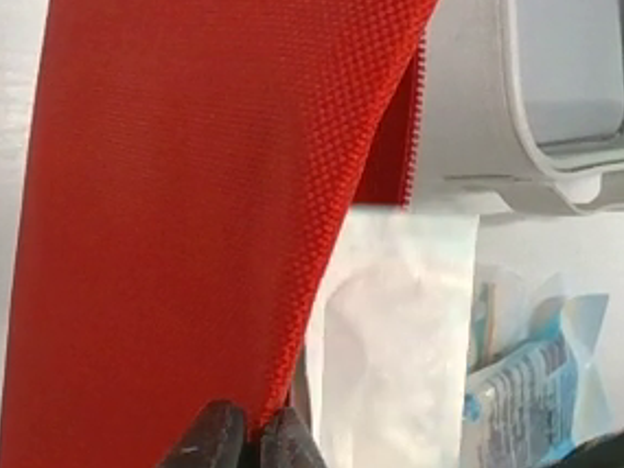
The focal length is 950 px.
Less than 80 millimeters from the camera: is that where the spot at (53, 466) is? no
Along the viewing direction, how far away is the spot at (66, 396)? Looks like 179 millimeters.
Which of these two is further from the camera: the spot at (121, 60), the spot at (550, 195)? I think the spot at (550, 195).
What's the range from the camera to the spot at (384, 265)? Approximately 166 millimeters.
